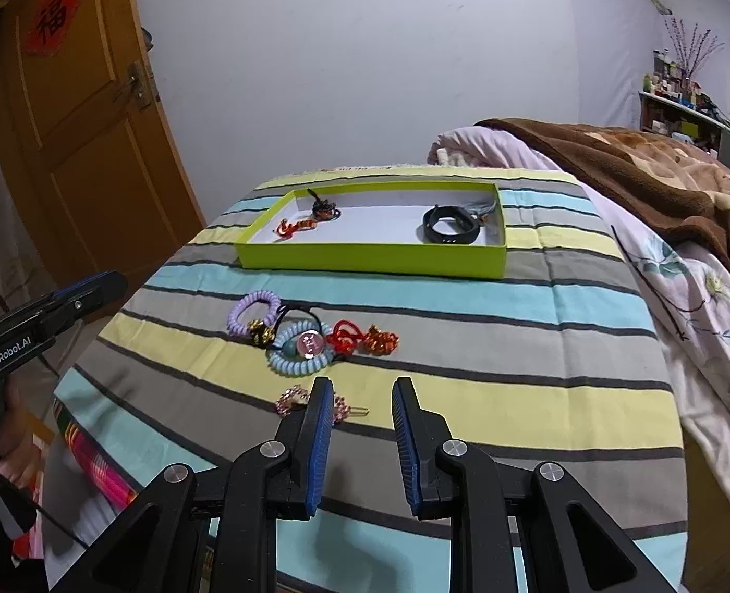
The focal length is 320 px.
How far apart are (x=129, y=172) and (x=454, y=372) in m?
1.261

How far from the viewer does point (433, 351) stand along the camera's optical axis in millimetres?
220

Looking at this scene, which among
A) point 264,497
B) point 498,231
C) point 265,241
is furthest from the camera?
point 265,241

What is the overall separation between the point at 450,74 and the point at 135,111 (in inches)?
51.10

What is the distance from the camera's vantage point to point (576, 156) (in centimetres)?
53.7

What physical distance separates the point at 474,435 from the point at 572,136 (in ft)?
2.517

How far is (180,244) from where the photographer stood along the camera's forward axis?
1.108m

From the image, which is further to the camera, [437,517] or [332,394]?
[332,394]

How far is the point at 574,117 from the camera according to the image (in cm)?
133.7

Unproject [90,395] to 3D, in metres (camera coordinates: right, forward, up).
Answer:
(-0.284, 0.229, -0.100)

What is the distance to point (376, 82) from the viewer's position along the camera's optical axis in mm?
1166

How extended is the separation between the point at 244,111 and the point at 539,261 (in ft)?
4.429

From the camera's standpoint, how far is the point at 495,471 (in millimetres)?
65

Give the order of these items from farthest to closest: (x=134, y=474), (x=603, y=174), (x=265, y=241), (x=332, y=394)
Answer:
(x=603, y=174) > (x=265, y=241) > (x=134, y=474) > (x=332, y=394)

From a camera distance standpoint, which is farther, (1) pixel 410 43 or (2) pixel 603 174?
(1) pixel 410 43

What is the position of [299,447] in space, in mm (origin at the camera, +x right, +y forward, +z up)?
(-18, 79, -41)

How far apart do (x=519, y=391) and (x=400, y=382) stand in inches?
4.44

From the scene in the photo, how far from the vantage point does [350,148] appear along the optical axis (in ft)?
4.412

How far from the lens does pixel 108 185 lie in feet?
2.931

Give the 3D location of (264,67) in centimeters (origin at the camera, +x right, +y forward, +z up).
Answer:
(-41.4, 104.2, 96.3)

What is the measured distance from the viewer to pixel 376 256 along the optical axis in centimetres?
28.5

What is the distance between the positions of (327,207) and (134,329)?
0.286m

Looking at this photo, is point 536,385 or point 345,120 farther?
point 345,120
